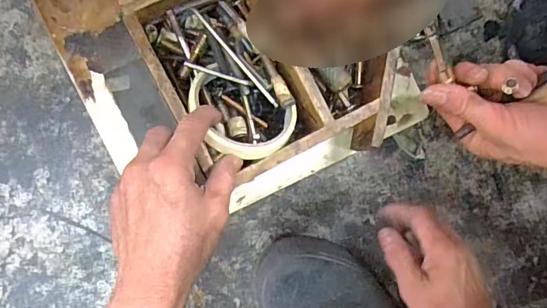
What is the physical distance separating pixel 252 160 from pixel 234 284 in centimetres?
14.8

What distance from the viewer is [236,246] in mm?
436

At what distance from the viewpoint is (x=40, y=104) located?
415 millimetres

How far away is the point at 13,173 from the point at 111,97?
11.4 cm

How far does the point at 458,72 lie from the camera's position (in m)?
0.365

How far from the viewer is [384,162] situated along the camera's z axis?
46.5 cm

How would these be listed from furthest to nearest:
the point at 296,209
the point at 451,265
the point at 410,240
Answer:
the point at 296,209 > the point at 410,240 > the point at 451,265

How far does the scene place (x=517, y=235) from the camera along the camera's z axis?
0.486m

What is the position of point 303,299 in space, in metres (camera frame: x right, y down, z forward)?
(0.027, 0.129, 0.397)

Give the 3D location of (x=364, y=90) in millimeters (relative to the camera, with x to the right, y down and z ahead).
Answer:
(84, -58, 423)

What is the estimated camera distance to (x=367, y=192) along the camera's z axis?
1.511ft

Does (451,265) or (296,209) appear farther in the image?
(296,209)

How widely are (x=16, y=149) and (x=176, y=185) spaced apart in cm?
22.4

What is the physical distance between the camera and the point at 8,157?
1.339 feet

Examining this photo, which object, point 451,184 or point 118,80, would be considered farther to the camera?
point 451,184

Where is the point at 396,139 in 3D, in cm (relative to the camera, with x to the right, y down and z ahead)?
(12.5, -1.5, 46.6)

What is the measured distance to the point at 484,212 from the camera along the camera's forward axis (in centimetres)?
48.1

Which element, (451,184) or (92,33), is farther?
(451,184)

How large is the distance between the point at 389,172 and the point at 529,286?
19.8 cm

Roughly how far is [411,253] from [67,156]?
323 mm

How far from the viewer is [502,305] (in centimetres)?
47.7

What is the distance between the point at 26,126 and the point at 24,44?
7.7cm

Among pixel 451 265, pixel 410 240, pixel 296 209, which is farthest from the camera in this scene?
pixel 296 209
